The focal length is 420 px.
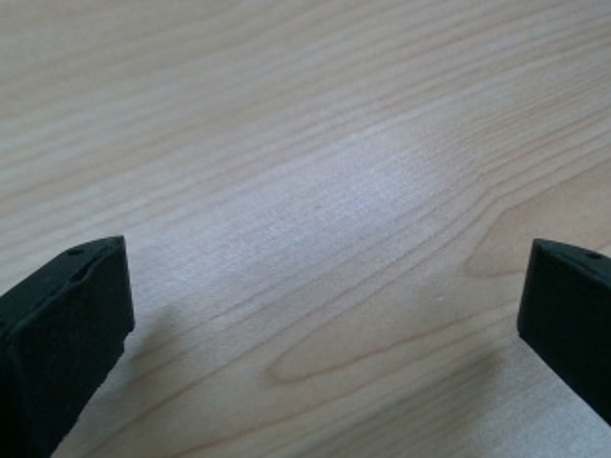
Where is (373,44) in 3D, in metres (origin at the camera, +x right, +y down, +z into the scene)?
(0.025, -0.068, 0.153)

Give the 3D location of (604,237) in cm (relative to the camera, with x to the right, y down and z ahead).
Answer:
(8.5, 0.2, 12.2)

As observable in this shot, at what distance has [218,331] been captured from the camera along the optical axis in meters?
0.103

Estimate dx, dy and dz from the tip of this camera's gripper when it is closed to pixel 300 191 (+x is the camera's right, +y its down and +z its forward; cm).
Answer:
(-0.5, -1.9, 0.9)

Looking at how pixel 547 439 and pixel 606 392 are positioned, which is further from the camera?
pixel 547 439

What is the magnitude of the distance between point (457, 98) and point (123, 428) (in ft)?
0.457

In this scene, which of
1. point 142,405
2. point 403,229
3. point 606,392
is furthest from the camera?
point 403,229

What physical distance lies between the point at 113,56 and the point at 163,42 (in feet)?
0.060

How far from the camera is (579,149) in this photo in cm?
13.6

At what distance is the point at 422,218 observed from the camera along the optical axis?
0.398ft

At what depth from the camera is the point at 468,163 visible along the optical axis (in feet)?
0.431

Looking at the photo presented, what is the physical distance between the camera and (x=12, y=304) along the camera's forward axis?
2.36 inches

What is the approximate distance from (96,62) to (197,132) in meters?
0.050

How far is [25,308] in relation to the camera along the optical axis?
59mm

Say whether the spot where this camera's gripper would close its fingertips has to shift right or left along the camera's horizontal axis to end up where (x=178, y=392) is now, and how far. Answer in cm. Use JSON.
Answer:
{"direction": "left", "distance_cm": 3.4}

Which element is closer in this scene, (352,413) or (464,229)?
(352,413)

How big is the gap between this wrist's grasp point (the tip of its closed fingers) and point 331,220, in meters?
0.012

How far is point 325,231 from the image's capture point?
0.386 feet

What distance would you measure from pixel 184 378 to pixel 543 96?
0.146 metres

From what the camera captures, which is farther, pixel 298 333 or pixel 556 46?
pixel 556 46

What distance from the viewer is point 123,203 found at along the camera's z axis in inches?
4.63

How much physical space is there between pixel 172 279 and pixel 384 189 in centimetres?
6.6

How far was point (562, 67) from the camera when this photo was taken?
153mm

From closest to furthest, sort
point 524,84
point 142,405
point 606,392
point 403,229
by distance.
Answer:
point 606,392 → point 142,405 → point 403,229 → point 524,84

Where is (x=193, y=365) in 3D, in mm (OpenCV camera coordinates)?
(-27, 33, 99)

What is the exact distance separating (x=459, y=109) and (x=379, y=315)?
78 millimetres

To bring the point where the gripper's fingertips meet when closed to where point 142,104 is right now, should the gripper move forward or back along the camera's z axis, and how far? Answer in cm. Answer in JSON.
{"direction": "forward", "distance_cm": 2.1}
